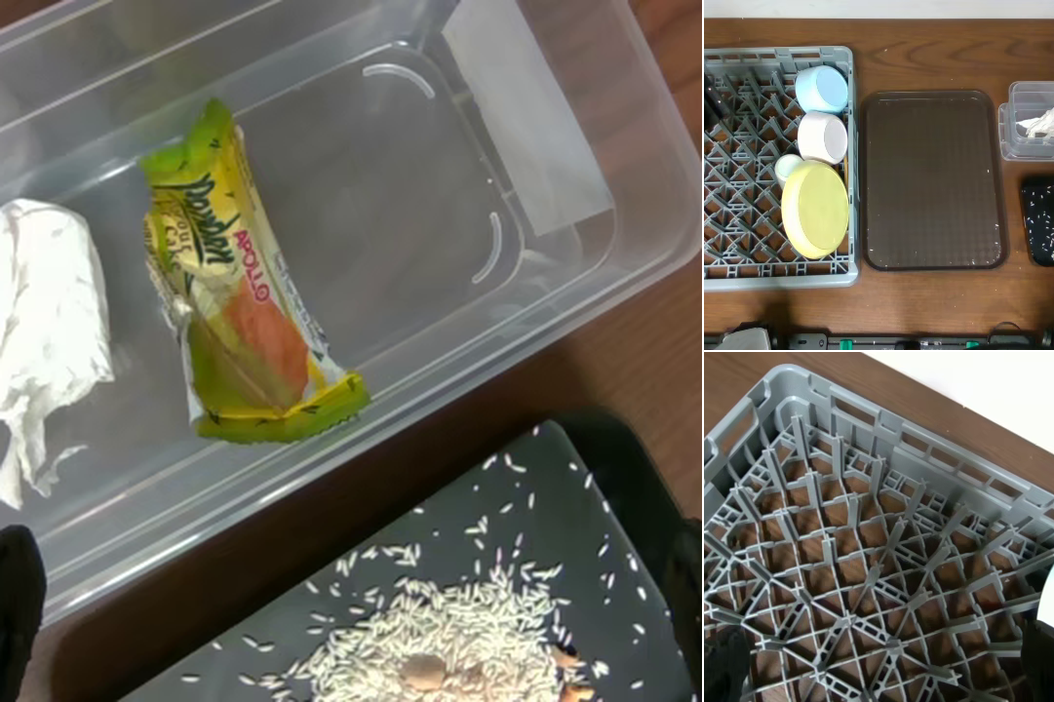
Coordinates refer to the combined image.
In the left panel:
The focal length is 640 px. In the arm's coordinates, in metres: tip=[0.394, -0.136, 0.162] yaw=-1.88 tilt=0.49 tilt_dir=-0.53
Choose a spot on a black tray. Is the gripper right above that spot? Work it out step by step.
Black tray: pixel (582, 527)
Where the gripper would land: (296, 452)
Error right in the image ~ 0.123 m
Error up in the image ~ -0.033 m
Image right, in the arm's axes = (cos(yaw), sin(yaw)) = (cos(-1.88), sin(-1.88)) = (-0.304, -0.953)
Image up, in the arm's axes = (-sin(yaw), cos(yaw)) = (0.953, -0.304)
Move = error right * image right + error up * image up = 0.123 * (-0.304, -0.953) + (-0.033) * (0.953, -0.304) = (-0.069, -0.107) m
Goal = tip + move = (0.394, -0.136) + (-0.069, -0.107) = (0.325, -0.243) m
Distance to move = sqrt((-0.069)**2 + (-0.107)**2) = 0.127 m
Lined up (within 0.02 m)? 0.127 >= 0.02, so no
